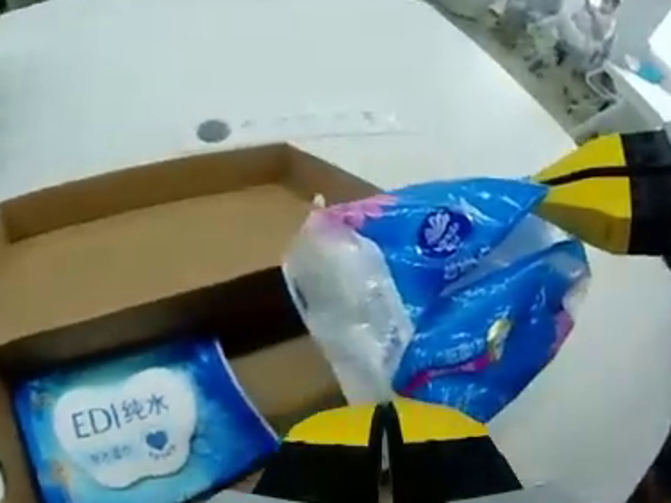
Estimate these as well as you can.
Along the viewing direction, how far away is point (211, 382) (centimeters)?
24.3 centimeters
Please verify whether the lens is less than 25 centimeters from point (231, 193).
no
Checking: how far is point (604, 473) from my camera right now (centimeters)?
27.5 centimeters
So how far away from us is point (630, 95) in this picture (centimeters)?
146.6 centimeters
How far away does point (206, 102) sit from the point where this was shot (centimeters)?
44.0 centimeters
